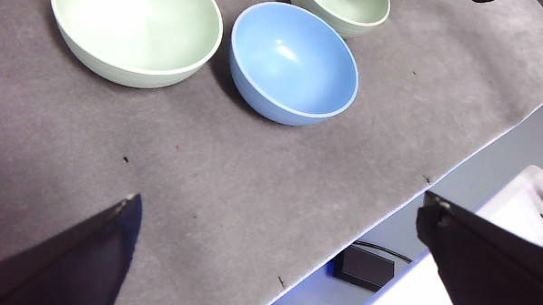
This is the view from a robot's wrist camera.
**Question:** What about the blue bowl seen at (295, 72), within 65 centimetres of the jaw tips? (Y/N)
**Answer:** Y

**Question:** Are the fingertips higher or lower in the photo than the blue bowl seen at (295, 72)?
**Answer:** lower

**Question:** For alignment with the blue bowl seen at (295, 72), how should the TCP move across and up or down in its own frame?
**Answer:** right: 1.4 centimetres / down: 3.5 centimetres

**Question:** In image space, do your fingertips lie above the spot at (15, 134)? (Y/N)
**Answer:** N

